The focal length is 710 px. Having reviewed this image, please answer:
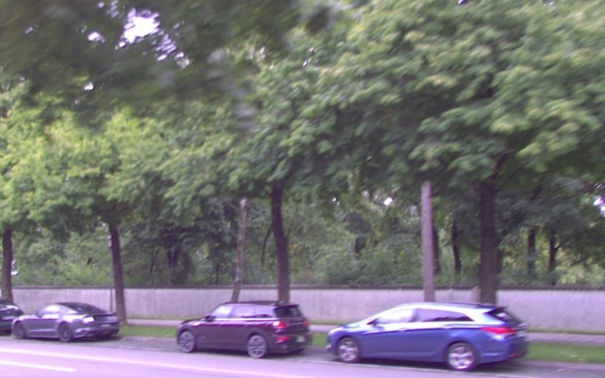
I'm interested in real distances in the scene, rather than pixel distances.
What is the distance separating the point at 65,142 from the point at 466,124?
1319cm

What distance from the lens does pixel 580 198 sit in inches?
1430

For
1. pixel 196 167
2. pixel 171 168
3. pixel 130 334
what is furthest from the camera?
pixel 130 334

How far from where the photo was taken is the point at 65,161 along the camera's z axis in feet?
85.0

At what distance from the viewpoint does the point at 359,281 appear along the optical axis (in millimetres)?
34723

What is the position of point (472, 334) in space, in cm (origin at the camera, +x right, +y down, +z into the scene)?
(361, 308, 1567)

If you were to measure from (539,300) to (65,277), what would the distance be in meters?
32.3

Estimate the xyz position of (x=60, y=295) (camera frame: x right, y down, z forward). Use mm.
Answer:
(-16349, 6846, 45905)

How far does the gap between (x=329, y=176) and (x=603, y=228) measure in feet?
70.8

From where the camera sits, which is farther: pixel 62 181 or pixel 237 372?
pixel 62 181

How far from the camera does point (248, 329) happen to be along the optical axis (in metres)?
18.5

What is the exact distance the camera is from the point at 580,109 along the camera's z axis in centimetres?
1552

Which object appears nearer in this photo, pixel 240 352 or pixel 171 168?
pixel 240 352

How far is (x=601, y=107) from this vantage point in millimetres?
16021

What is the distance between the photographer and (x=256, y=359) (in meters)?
18.2

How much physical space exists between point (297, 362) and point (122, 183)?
27.0ft

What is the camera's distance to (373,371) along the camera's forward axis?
15.7 meters

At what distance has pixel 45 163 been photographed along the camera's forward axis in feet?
77.8

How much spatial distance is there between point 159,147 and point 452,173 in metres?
8.73

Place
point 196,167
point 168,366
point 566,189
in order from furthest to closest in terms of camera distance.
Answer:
point 566,189
point 196,167
point 168,366

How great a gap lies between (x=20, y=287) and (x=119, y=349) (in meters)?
31.4

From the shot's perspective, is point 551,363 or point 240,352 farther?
point 240,352

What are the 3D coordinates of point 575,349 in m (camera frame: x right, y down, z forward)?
(7.07, 4.12, 19.37)
